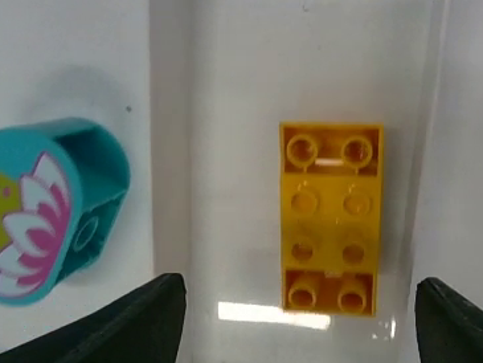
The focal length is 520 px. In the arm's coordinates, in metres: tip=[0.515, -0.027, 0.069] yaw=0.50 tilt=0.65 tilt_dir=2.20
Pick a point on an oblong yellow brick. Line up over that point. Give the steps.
Oblong yellow brick: at (332, 221)
Spot straight below the gripper: (302, 268)
Error right in the image: about 0.010 m
Error up in the image: about 0.015 m
Image right, in the arm's axes = (cos(yaw), sin(yaw)) = (cos(0.50), sin(0.50)) = (0.878, 0.479)
Image up, in the arm's axes = (-sin(yaw), cos(yaw)) = (-0.479, 0.878)
Move = error right * image right + error up * image up = 0.010 * (0.878, 0.479) + 0.015 * (-0.479, 0.878) = (0.002, 0.018) m
New position = tip + move = (0.515, -0.027) + (0.002, 0.018) = (0.517, -0.009) m
Length of the move = sqrt(0.002^2 + 0.018^2) = 0.018 m
Lined up before the move (within 0.02 m)? 0.018 < 0.02, so yes
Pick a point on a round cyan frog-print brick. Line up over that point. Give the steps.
Round cyan frog-print brick: at (31, 211)
Spot straight below the gripper: (302, 268)
Error right in the image: about -0.084 m
Error up in the image: about 0.019 m
Image right, in the arm's axes = (cos(yaw), sin(yaw)) = (cos(0.50), sin(0.50)) = (0.878, 0.479)
Image up, in the arm's axes = (-sin(yaw), cos(yaw)) = (-0.479, 0.878)
Move = error right * image right + error up * image up = -0.084 * (0.878, 0.479) + 0.019 * (-0.479, 0.878) = (-0.083, -0.024) m
New position = tip + move = (0.515, -0.027) + (-0.083, -0.024) = (0.432, -0.051) m
Length of the move = sqrt((-0.083)^2 + (-0.024)^2) = 0.086 m
Lined up before the move (within 0.02 m)? 0.086 >= 0.02, so no
